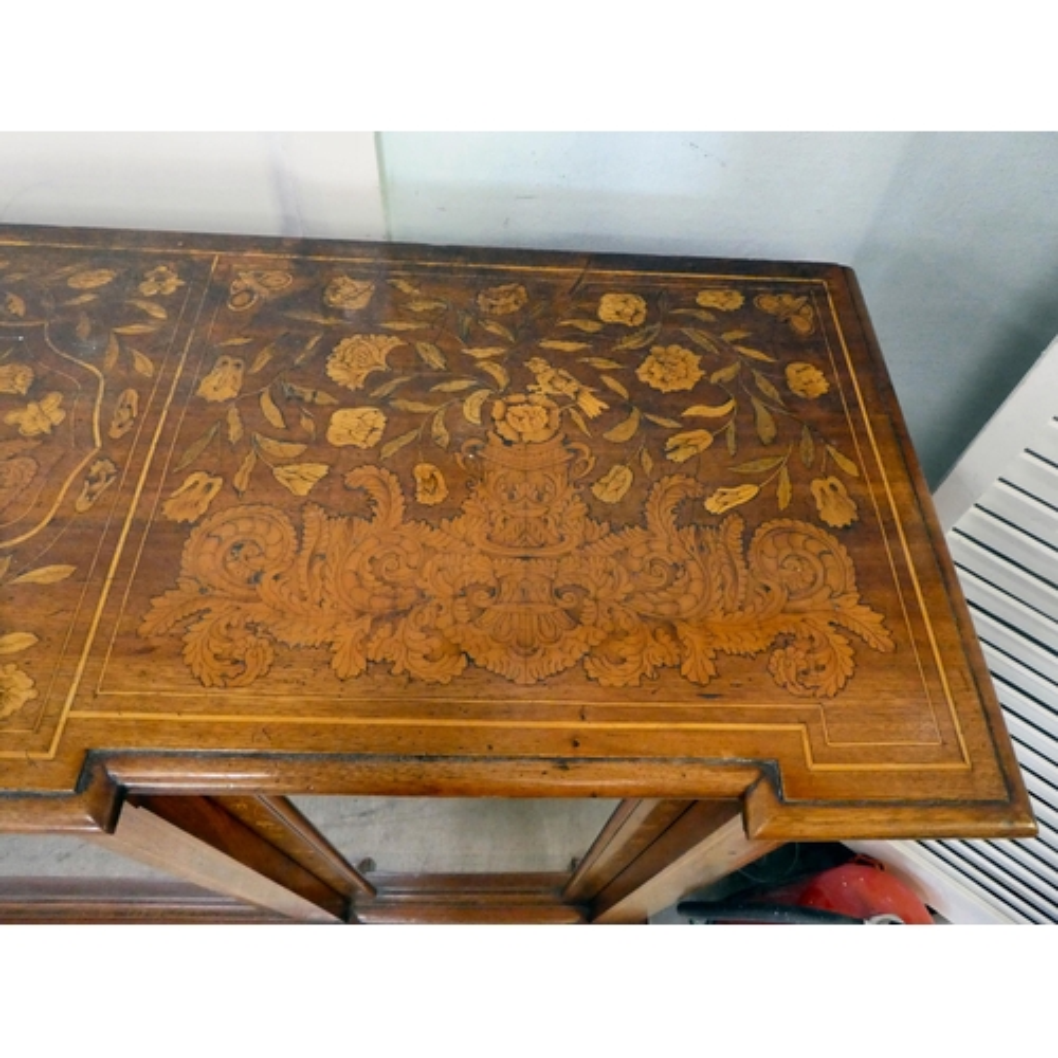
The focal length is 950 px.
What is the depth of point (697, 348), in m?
0.89
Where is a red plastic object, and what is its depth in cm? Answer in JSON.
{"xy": [855, 894], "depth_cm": 119.1}
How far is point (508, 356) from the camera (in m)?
0.88
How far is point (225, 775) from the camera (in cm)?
69.6
